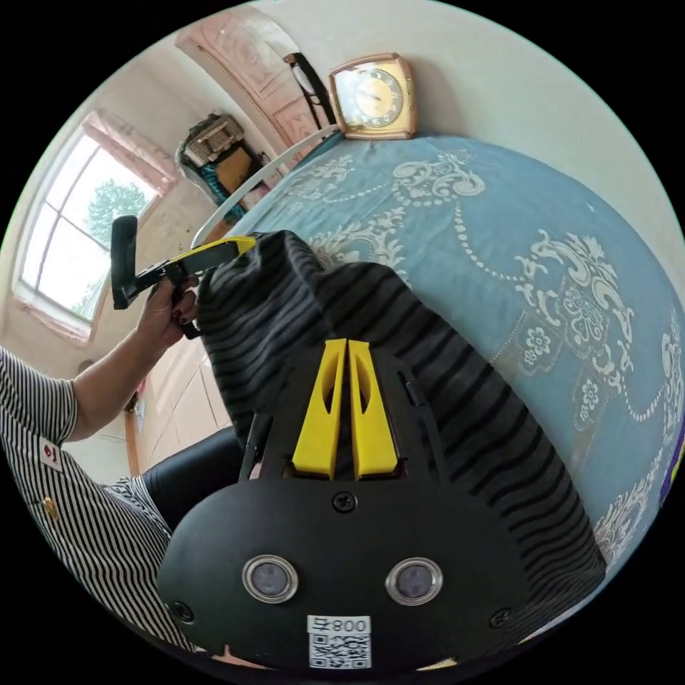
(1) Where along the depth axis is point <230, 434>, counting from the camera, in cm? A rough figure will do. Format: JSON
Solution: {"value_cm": 35}
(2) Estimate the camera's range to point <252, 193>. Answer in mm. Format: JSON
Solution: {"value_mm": 1656}
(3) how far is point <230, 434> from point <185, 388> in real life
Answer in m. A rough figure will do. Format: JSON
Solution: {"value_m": 1.80}
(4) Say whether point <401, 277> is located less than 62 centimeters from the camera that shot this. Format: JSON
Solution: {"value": true}
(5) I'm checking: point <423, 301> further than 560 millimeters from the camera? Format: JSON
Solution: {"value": false}
